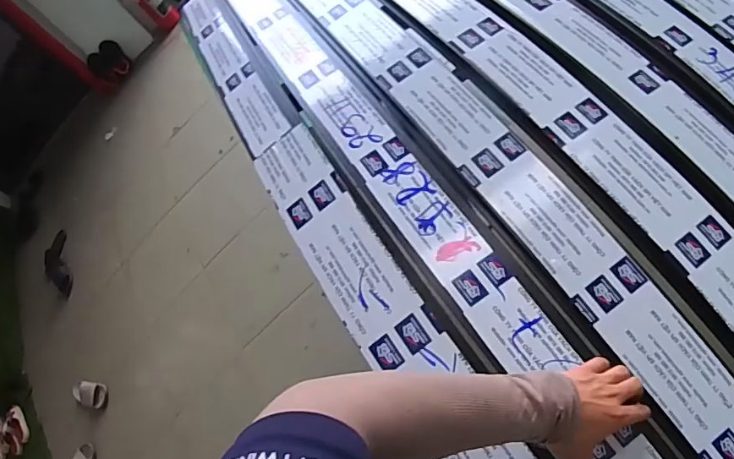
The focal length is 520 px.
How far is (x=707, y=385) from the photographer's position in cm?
48.9

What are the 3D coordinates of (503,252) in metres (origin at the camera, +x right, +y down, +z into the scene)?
(0.174, 0.029, 0.649)

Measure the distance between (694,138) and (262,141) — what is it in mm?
696

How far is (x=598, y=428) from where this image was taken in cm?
46.4

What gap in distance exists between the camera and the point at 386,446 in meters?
0.335

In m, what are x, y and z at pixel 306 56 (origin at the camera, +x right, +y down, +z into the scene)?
(-0.130, -0.332, 0.961)

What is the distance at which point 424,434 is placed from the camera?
358 mm

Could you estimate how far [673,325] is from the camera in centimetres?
53.1

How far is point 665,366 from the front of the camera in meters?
0.518

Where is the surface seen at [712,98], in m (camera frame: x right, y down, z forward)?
(0.485, -0.217, 0.625)

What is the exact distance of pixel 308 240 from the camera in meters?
0.720

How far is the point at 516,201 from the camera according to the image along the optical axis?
67.2cm

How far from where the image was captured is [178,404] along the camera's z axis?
76.92 inches
